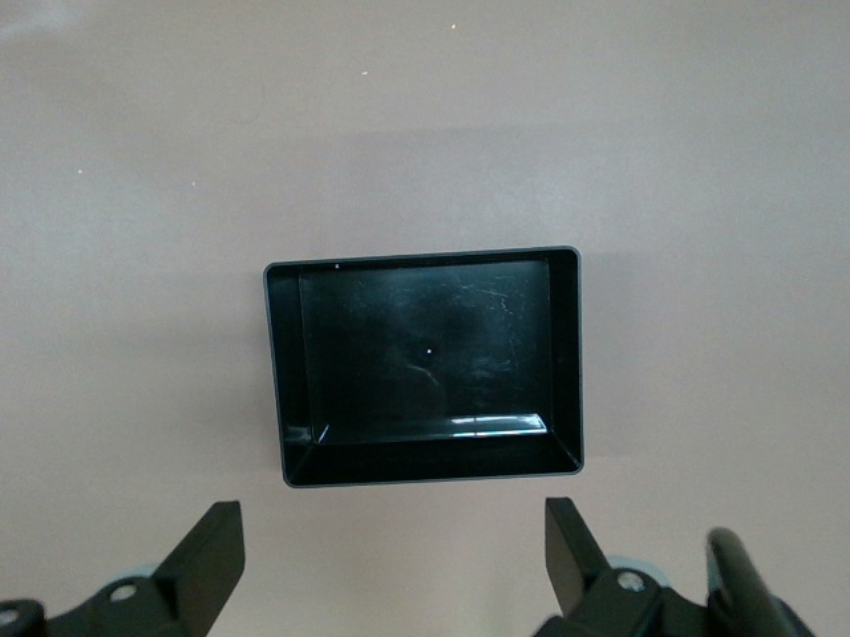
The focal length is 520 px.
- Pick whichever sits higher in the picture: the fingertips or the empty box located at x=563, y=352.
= the empty box located at x=563, y=352
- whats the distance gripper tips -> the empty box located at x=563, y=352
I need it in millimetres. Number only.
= 446
